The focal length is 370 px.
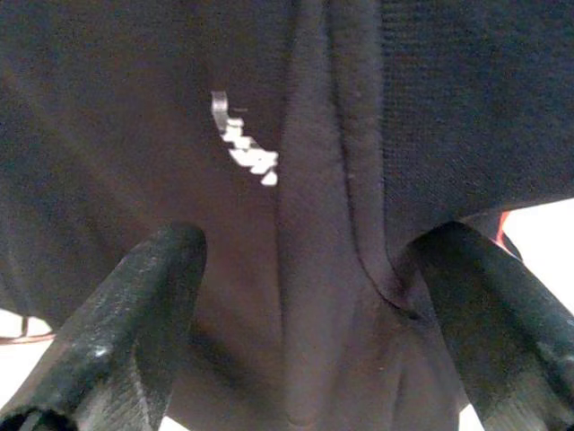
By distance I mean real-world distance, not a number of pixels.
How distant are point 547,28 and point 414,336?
0.293ft

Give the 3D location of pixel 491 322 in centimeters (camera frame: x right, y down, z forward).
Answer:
(3.8, 2.0, 6.7)

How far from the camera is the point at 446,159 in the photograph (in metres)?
0.077

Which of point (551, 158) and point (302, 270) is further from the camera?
point (302, 270)

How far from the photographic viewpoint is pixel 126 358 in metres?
0.057

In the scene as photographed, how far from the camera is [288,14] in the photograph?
71 millimetres

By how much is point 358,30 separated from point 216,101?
0.047m

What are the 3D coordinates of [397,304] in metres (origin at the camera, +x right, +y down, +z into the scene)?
(0.031, 0.026, 0.106)

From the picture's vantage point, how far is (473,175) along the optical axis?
0.079m

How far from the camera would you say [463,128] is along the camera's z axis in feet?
0.239

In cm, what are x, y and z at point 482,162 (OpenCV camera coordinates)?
(4.0, -1.1, 7.6)

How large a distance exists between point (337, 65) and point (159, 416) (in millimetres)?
76

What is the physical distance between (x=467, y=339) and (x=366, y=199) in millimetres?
36

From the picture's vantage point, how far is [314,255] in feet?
0.306

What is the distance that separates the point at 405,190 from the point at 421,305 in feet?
0.138

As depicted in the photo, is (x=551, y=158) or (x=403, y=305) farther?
(x=403, y=305)

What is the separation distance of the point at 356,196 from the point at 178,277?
0.140 ft

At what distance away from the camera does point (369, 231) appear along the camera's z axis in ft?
0.292

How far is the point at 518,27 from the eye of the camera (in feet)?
0.204

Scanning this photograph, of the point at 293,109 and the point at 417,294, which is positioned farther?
the point at 417,294

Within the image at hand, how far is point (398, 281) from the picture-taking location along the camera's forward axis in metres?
0.100
